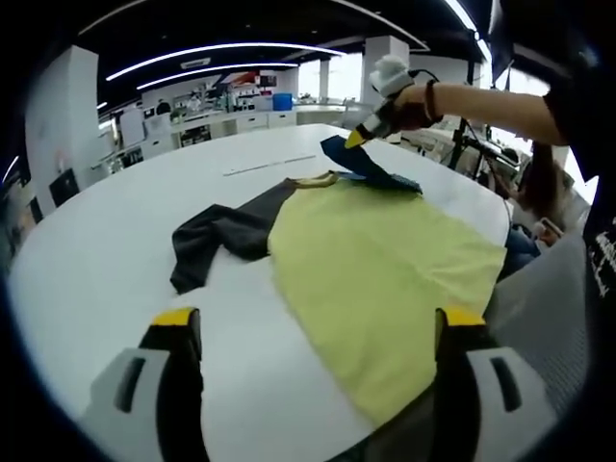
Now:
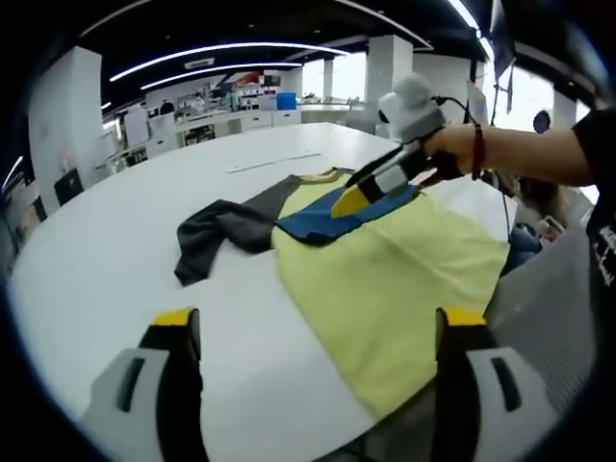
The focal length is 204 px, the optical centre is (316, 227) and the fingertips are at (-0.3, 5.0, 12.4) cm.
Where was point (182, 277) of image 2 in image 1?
[178, 285]
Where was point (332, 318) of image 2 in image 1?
[328, 324]
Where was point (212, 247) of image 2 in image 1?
[207, 254]
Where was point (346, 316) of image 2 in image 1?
[342, 322]
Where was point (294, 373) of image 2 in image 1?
[290, 380]
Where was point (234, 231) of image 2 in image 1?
[230, 237]
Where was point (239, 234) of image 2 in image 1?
[234, 240]
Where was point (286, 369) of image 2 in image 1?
[282, 375]
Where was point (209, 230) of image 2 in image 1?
[204, 236]
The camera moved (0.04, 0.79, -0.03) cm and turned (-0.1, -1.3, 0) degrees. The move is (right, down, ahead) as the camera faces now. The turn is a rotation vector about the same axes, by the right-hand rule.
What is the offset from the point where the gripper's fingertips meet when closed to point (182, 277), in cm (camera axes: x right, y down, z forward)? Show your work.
Same point in image 1: (178, 285)
Lens distortion: too large to triangulate
Depth by eye ~ 21.3 cm
Right of the camera ~ -16.9 cm
Down from the camera ~ 6.4 cm
Offset = (right, down, depth) - fingertips = (-16.9, 6.4, 21.3) - (-0.3, 5.0, 12.4) = (-16.6, 1.4, 8.9) cm
Between the fingers? no
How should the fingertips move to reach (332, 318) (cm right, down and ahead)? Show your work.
Same point in image 1: (328, 324)
Lens distortion: small
With the camera's turn undone = (328, 324) rotated by (0.1, 1.3, 0) degrees = (333, 324)
Parallax in y = 324 - 318 = 6 px, too small to triangulate
Depth by eye ~ 19.1 cm
Right of the camera ~ 1.7 cm
Down from the camera ~ 9.2 cm
Offset = (right, down, depth) - fingertips = (1.7, 9.2, 19.1) - (-0.3, 5.0, 12.4) = (2.0, 4.2, 6.7) cm
Between the fingers? no
